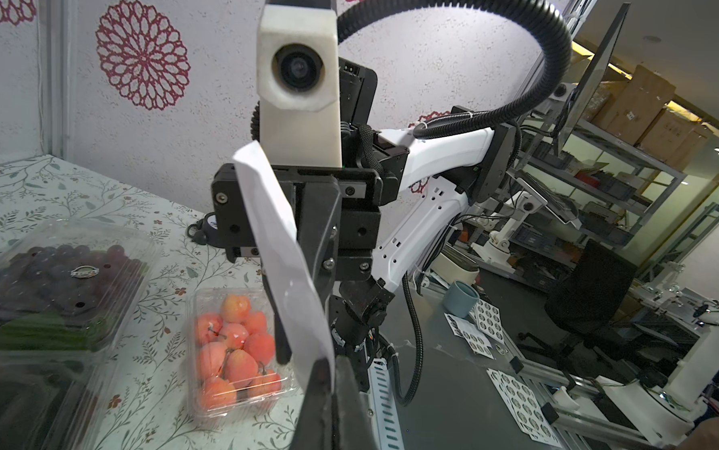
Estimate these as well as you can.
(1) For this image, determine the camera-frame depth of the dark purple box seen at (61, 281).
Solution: 11.2 in
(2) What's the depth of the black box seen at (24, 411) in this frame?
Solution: 7.8 in
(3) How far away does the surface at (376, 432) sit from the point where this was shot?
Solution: 2.5 in
